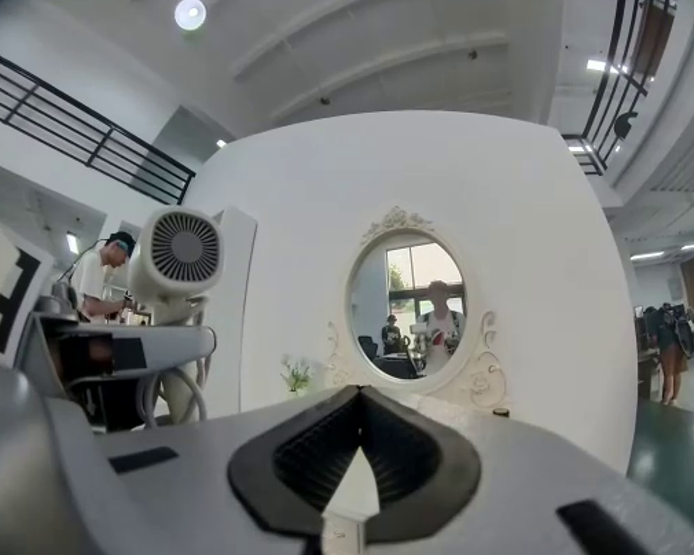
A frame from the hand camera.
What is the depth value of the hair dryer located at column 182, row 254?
0.136 m
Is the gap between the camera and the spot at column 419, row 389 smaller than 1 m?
yes
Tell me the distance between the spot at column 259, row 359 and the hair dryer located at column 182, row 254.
1.073 m
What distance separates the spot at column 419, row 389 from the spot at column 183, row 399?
0.663 m
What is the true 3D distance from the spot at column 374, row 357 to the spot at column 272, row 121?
5.801 m
